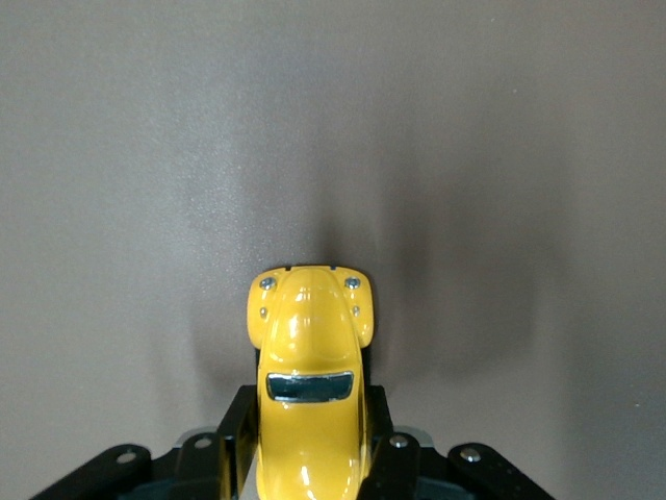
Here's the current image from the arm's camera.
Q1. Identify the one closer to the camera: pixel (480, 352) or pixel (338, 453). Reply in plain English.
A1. Pixel (338, 453) is nearer.

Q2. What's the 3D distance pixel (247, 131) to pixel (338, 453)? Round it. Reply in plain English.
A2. It's about 5 inches.

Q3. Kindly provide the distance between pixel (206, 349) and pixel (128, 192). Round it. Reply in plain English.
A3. Best guess: 3 inches.

